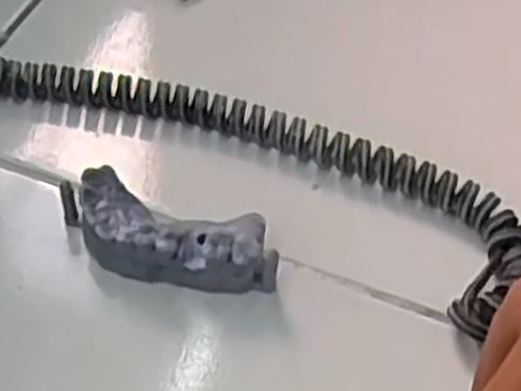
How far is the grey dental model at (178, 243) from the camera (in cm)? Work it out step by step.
Endpoints: (78, 203), (278, 267)
Real size ≈ 7.4 cm
Size in pixels = √((278 - 78)² + (267 - 203)²) = 210 px
Focal length ≈ 900 px
Distance from the camera = focal length · real size / size in pixels = 900 · 7.4 / 210 = 31.7 cm
